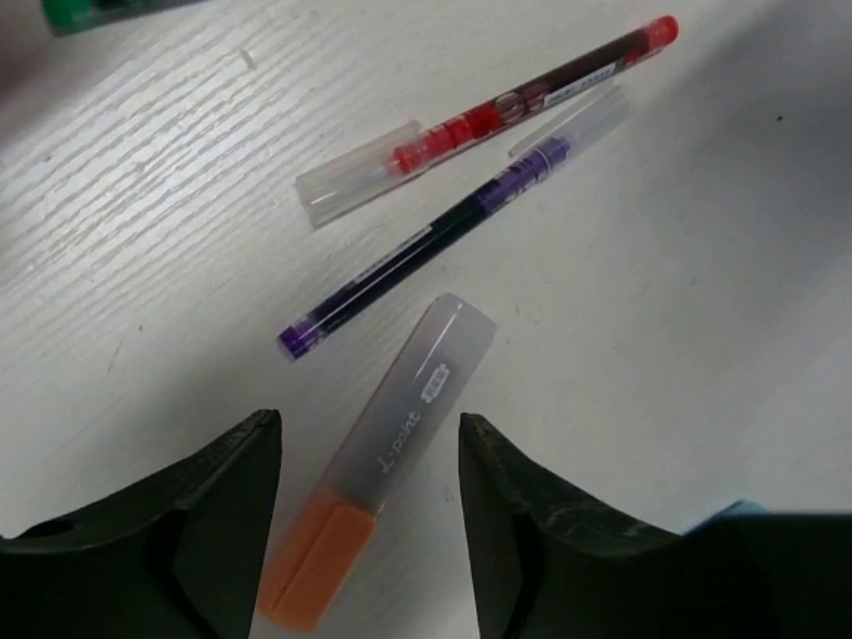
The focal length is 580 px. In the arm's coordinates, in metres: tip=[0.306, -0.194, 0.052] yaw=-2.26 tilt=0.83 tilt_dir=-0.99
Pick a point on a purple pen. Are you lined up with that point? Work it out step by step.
Purple pen: pixel (601, 111)
Where the gripper would land if lowered straight down: (334, 400)
Error right in the image ≈ 0.093 m
Error up in the image ≈ 0.098 m
Image right, in the arm's axes = (cos(yaw), sin(yaw)) = (cos(-2.26), sin(-2.26)) = (-0.636, -0.772)
Image up, in the arm's axes = (-sin(yaw), cos(yaw)) = (0.772, -0.636)
Move = error right × image right + error up × image up = 0.093 × (-0.636, -0.772) + 0.098 × (0.772, -0.636) = (0.017, -0.134) m
Goal = tip + move = (0.306, -0.194) + (0.017, -0.134) = (0.323, -0.328) m
Distance to move = √(0.017² + (-0.134)²) = 0.135 m
Lined up (within 0.02 m)? 0.135 ≥ 0.02, so no
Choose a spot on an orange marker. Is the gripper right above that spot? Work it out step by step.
Orange marker: pixel (312, 562)
Where the gripper would land if lowered straight down: (334, 400)
Error right in the image ≈ -0.010 m
Error up in the image ≈ -0.048 m
Image right, in the arm's axes = (cos(yaw), sin(yaw)) = (cos(-2.26), sin(-2.26)) = (-0.636, -0.772)
Image up, in the arm's axes = (-sin(yaw), cos(yaw)) = (0.772, -0.636)
Move = error right × image right + error up × image up = -0.010 × (-0.636, -0.772) + (-0.048) × (0.772, -0.636) = (-0.031, 0.038) m
Goal = tip + move = (0.306, -0.194) + (-0.031, 0.038) = (0.275, -0.156) m
Distance to move = √((-0.031)² + 0.038²) = 0.049 m
Lined up (within 0.02 m)? 0.049 ≥ 0.02, so no
